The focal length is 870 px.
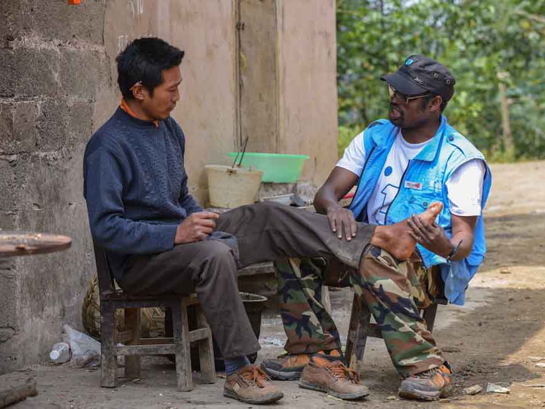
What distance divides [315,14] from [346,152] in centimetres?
332

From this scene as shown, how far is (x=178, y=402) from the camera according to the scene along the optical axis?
154 inches

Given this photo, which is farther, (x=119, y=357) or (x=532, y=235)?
(x=532, y=235)

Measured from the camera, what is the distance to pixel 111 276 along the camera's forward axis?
4076mm

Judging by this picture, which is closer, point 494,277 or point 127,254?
point 127,254

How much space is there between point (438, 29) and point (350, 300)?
980 cm

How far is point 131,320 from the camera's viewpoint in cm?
435

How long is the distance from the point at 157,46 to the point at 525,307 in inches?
144

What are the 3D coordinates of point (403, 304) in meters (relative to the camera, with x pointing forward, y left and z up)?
(4.00, -0.60, -0.46)

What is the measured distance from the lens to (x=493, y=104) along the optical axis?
757 inches

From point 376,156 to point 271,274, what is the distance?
1.48m

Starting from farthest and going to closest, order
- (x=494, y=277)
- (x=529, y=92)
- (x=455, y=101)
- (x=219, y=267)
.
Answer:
1. (x=529, y=92)
2. (x=455, y=101)
3. (x=494, y=277)
4. (x=219, y=267)

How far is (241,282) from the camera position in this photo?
5.66 m

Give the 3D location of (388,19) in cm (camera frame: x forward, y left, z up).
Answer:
(1361, -182, 289)

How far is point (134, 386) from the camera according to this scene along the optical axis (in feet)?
13.9

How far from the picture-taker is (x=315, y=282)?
4.28 meters

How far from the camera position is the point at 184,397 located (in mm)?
3994

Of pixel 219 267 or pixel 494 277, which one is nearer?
pixel 219 267

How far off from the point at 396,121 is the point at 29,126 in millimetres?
1920

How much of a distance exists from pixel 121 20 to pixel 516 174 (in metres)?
10.2

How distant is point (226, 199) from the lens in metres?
6.00

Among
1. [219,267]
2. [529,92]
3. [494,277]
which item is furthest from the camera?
[529,92]

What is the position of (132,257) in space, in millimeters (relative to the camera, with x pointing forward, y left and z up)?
(3952, 632, -241)
